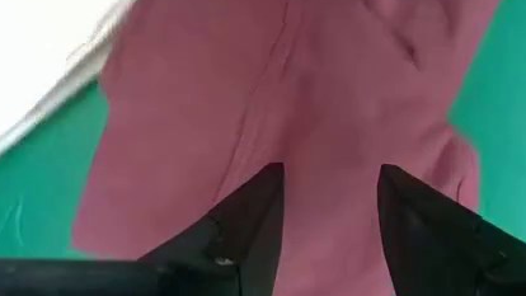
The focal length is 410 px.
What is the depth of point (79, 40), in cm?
15.1
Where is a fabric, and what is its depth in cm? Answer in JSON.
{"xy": [296, 69], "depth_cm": 16.4}
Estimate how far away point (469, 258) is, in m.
0.063
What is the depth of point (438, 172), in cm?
16.7
